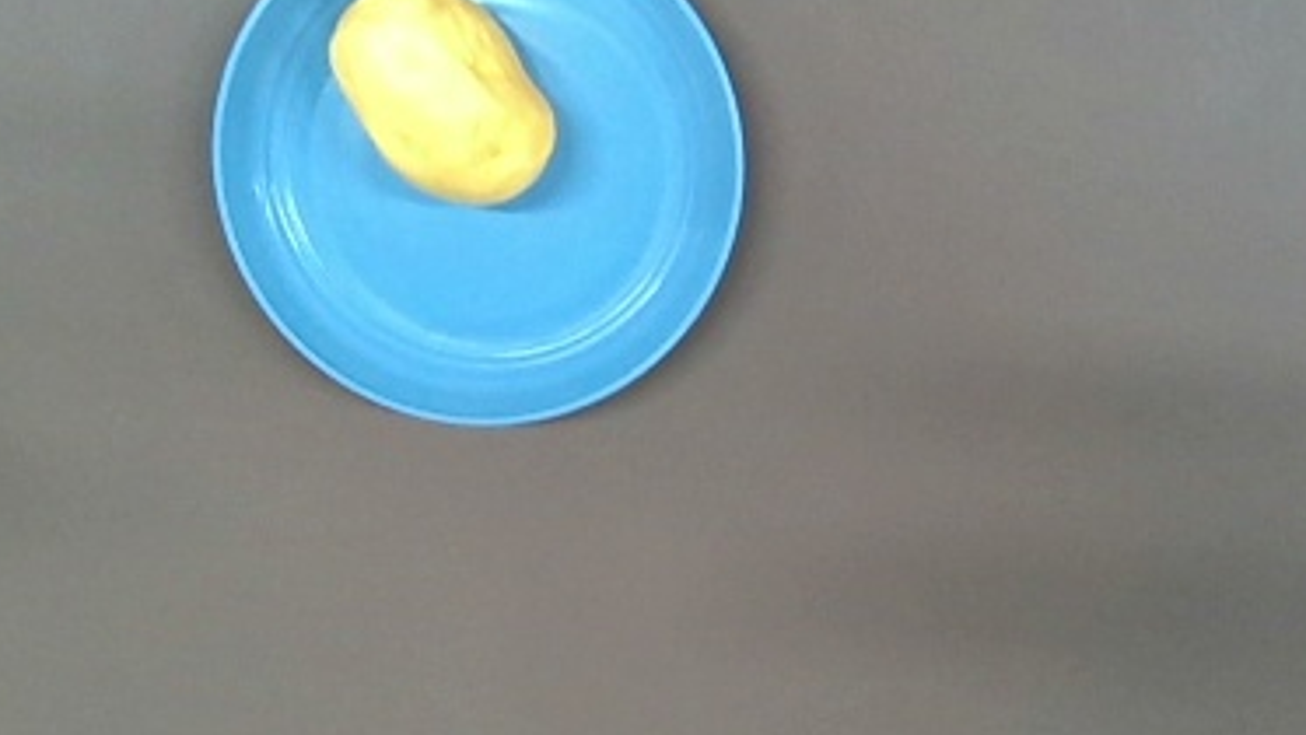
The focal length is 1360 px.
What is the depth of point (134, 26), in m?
0.521
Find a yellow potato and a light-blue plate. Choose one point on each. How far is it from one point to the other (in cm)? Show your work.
Yellow potato: pixel (428, 68), depth ≈ 47.3 cm
Light-blue plate: pixel (519, 313), depth ≈ 53.6 cm
Difference across the image ≈ 8.7 cm
Depth difference = 53.6 − 47.3 = 6.3 cm
Distance = √(difference across the image² + depth difference²) = √(8.7² + 6.3²) = 10.7 cm
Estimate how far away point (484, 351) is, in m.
0.538
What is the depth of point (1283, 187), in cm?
53.7
